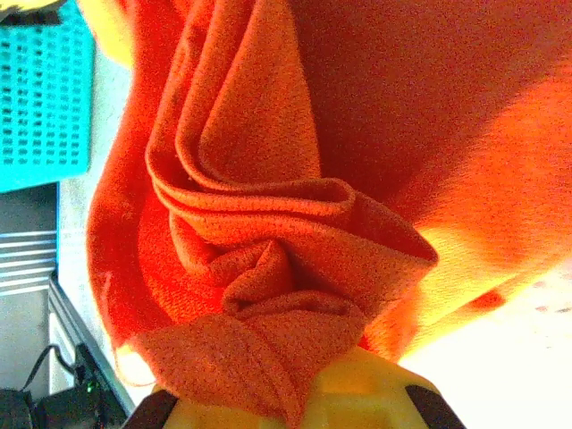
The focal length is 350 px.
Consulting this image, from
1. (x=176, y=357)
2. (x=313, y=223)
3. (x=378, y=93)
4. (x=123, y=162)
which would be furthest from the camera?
(x=378, y=93)

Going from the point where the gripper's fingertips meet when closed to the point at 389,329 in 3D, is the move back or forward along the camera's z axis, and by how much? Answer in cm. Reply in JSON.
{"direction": "forward", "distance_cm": 3.8}

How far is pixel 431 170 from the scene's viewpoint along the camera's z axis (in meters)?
0.129

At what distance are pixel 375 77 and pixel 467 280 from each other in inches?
3.39

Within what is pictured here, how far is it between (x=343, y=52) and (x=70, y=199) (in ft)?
1.726

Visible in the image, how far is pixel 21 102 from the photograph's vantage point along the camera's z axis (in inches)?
14.49

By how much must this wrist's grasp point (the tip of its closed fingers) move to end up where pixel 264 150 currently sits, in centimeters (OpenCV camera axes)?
(-0.8, -5.4, 0.7)

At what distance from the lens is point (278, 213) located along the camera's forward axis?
84mm

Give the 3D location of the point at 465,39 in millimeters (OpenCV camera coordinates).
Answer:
(62, -63, 121)

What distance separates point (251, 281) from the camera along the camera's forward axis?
0.080 meters

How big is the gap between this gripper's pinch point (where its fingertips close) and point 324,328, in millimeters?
25

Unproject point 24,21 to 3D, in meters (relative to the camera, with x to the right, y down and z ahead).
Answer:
(-0.130, -0.098, 0.172)

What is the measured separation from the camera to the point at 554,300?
0.112 metres

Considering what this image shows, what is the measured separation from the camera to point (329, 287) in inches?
3.48

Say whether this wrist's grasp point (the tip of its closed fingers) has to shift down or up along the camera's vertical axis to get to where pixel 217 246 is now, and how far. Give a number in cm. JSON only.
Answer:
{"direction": "up", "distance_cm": 2.7}

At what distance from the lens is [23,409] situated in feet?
1.266

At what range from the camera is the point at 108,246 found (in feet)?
0.356

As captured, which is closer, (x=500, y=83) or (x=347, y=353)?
(x=347, y=353)

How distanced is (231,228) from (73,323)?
58.9 centimetres

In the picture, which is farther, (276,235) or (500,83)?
(500,83)

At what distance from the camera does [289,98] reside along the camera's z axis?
4.01 inches

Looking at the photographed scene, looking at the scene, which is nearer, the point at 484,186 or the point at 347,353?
the point at 347,353

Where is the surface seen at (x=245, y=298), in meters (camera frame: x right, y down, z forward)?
(-0.010, 0.018, 0.079)

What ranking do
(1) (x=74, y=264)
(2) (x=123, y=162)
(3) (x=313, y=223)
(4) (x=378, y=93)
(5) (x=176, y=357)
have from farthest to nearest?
(1) (x=74, y=264), (4) (x=378, y=93), (2) (x=123, y=162), (3) (x=313, y=223), (5) (x=176, y=357)

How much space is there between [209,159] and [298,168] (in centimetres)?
2.6

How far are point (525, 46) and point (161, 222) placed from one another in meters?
0.129
